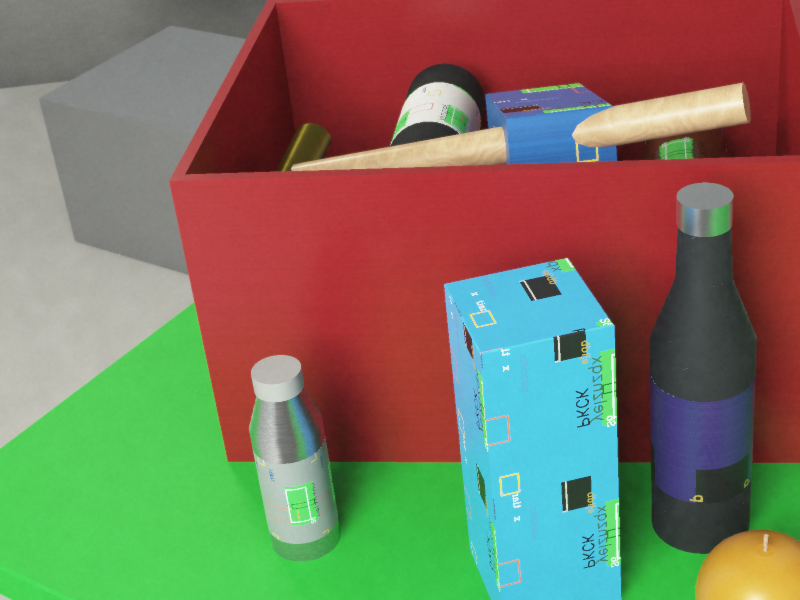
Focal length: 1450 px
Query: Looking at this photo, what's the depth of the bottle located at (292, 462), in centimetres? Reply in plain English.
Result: The depth is 86.7 cm.
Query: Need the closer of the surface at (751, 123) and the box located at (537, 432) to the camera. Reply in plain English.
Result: Closer: the box located at (537, 432)
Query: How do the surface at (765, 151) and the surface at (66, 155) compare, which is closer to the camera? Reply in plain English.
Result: Pretty sure it's the surface at (765, 151).
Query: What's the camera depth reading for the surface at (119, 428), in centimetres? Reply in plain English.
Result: 104.8 cm.
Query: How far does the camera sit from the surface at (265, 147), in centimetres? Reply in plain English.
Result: 108.7 cm or so.
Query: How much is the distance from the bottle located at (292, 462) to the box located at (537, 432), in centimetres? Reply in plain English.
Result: 17.0 cm or so.
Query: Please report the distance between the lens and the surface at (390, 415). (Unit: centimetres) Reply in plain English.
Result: It's 96.2 cm away.
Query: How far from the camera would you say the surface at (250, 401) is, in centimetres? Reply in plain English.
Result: Approximately 97.1 cm.
